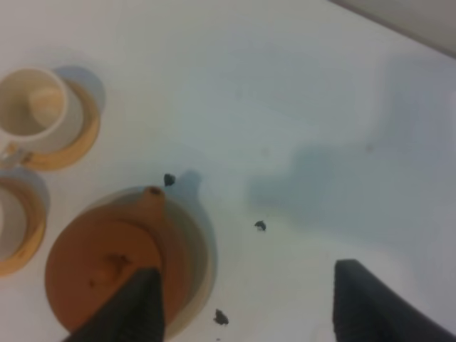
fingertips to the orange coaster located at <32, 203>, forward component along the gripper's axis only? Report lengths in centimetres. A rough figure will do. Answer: Approximately 19 cm.
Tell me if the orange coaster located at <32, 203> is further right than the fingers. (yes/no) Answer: no
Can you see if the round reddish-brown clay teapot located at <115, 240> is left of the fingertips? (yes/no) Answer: yes
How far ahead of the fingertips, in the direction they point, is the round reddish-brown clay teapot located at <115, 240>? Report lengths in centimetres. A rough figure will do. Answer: 12 cm.
